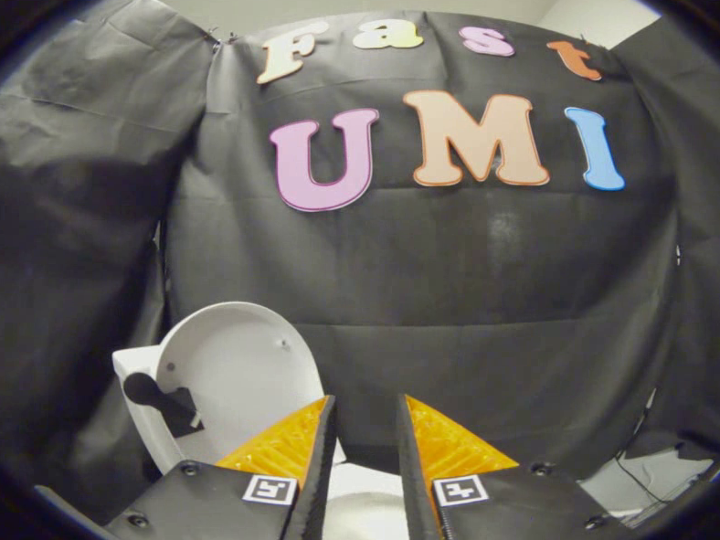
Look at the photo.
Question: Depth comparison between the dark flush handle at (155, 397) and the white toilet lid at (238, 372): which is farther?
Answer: the white toilet lid

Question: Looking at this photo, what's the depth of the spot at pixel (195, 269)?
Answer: approx. 77.2 centimeters

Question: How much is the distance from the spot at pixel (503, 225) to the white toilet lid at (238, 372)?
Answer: approx. 64.7 centimeters

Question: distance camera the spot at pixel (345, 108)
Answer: approx. 70.0 centimeters

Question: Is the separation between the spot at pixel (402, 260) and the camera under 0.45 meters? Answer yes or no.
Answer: no

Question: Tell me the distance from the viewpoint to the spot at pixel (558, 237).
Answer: approx. 61.0 centimeters

